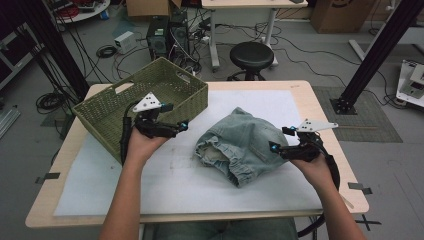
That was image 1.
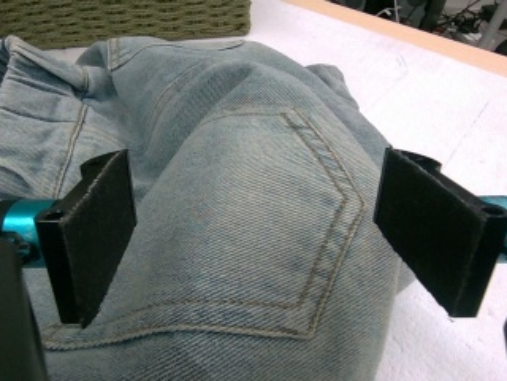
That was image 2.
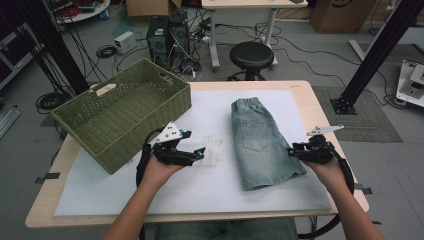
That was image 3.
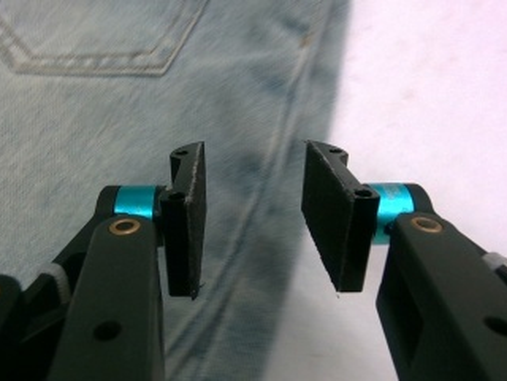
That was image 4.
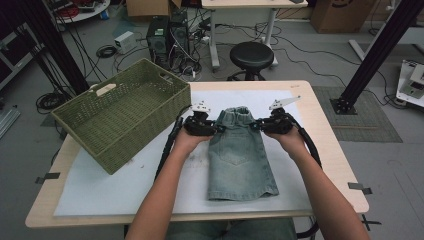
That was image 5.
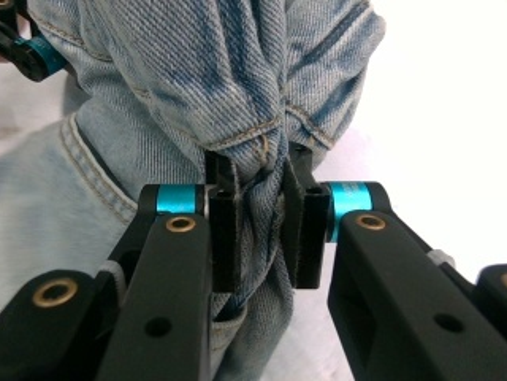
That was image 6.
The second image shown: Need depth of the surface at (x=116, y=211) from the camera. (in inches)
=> 3.6 inches.
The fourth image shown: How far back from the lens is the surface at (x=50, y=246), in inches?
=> 5.3 inches.
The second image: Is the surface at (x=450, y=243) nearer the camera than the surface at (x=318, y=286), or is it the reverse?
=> The surface at (x=450, y=243).
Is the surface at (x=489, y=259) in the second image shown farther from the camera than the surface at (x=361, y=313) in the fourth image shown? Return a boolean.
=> False
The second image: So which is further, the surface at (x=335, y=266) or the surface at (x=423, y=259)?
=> The surface at (x=335, y=266).
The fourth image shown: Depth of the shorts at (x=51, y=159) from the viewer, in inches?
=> 6.0 inches.
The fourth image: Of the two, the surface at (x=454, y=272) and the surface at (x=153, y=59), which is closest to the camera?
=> The surface at (x=454, y=272).
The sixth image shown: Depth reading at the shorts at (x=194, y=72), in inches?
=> 3.5 inches.
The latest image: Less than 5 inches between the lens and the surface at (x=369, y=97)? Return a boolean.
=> False
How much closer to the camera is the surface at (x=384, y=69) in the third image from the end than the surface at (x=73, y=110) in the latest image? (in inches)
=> 3.0 inches.
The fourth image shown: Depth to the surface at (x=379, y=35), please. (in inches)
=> 6.7 inches.
